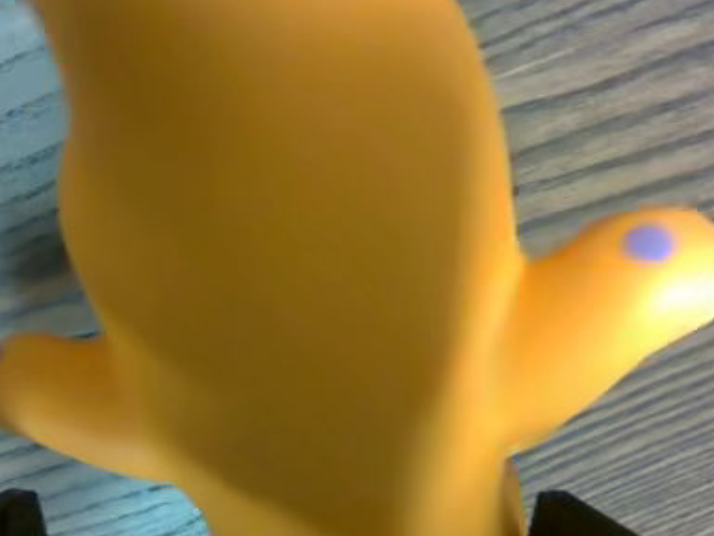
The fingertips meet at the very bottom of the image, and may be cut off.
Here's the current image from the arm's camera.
planar TCP move to the yellow toy at <284, 253>: right 0.0 inches, up 1.7 inches
the yellow toy at <284, 253> depth (from camera): 3.2 inches
